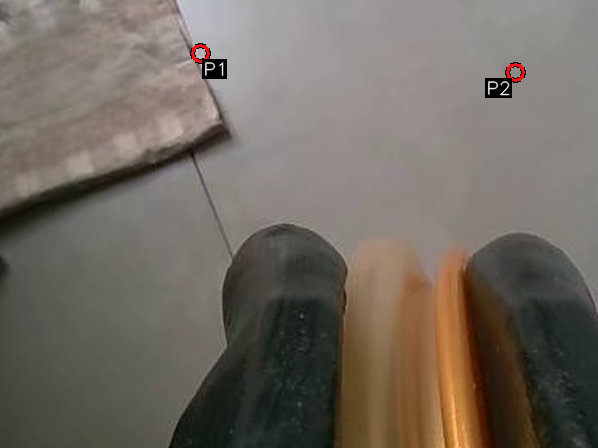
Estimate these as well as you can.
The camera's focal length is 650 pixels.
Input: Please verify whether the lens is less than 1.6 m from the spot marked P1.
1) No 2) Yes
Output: 2
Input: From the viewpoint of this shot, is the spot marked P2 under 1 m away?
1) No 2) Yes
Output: 2
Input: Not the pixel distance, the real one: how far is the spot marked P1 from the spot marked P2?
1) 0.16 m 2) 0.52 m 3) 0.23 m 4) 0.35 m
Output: 4
